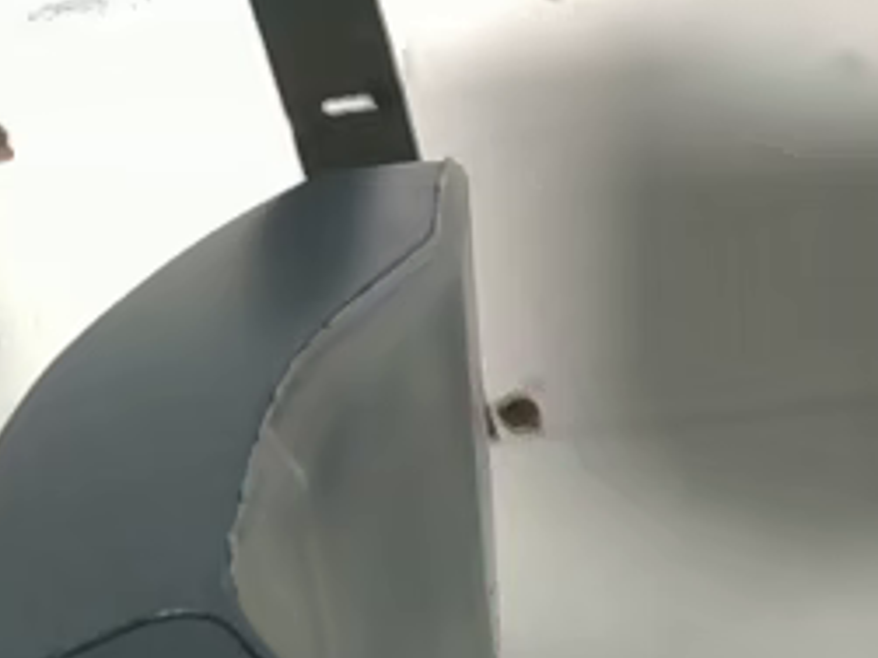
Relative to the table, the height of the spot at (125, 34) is 0 cm.
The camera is 20 cm above the table.
